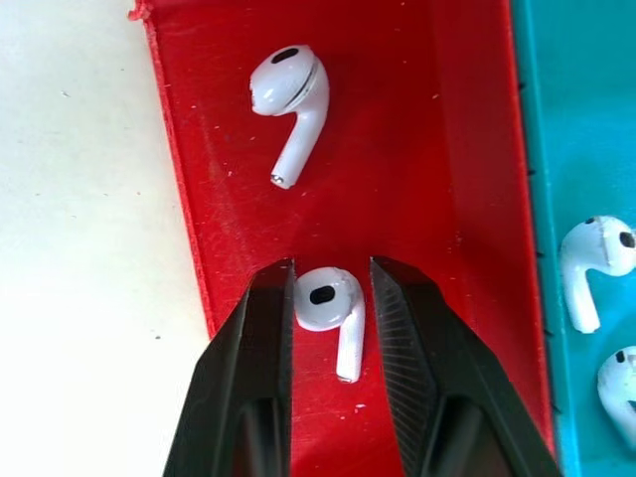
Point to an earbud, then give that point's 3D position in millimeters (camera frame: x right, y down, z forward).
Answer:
(328, 303), at (4, 17, 100)

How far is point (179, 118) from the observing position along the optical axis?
4.12 inches

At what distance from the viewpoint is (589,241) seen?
94 mm

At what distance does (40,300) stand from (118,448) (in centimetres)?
5.1

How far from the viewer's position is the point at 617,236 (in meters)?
0.090

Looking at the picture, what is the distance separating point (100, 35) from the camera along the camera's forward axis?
0.341ft

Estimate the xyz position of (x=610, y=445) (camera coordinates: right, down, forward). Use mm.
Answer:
(91, 64, 119)

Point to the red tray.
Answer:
(436, 119)

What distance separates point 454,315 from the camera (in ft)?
0.234

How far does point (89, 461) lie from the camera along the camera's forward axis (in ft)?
0.392

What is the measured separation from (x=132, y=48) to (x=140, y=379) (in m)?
0.094

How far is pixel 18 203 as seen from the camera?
0.360 ft

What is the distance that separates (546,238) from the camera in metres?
0.075

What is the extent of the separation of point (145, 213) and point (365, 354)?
0.074 m

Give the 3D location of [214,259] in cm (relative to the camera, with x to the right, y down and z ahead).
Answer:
(-2.8, 0.6, 11.0)

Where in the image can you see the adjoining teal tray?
(565, 119)
